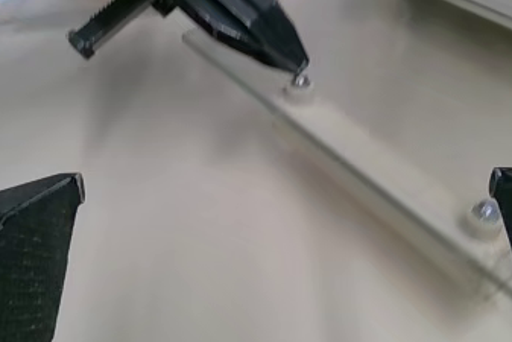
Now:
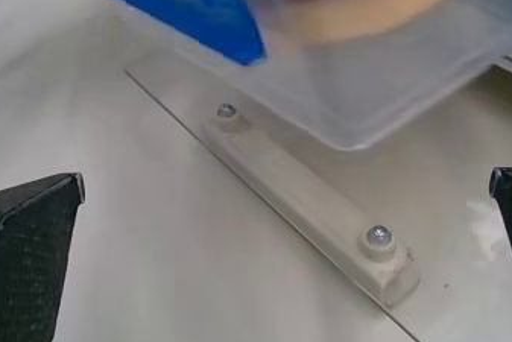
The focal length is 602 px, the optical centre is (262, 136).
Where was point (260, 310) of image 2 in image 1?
[349, 293]
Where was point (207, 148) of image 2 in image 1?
[273, 124]
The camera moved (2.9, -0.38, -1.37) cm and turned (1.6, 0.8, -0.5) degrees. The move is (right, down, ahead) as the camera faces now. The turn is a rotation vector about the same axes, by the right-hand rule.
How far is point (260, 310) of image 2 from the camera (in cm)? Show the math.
In image 1: (349, 293)
Lens distortion: small
Corrected for the turn = (349, 293) rotated by (-1.6, -0.8, 0.5) degrees = (340, 311)
Shift in x = 340 − 260 = 80 px
Pixels from centre = 340 − 262 = 78 px
Depth = (focal length × move right − pixels from centre × move ahead) ÷ shift = (602 × 2.9 − 78 × (-1.37)) ÷ 80 = (1745.8 − (-106.86)) ÷ 80 = 1852.66 ÷ 80 = 23.2 cm
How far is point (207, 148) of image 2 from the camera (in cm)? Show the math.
In image 1: (273, 124)
Lens distortion: small
Corrected for the turn = (273, 124) rotated by (-1.6, -0.8, 0.5) degrees = (265, 141)
Shift in x = 265 − 207 = 58 px
Pixels from centre = 265 − 262 = 3 px
Depth = (focal length × move right − pixels from centre × move ahead) ÷ shift = (602 × 2.9 − 3 × (-1.37)) ÷ 58 = (1745.8 − (-4.11)) ÷ 58 = 1749.91 ÷ 58 = 30.2 cm
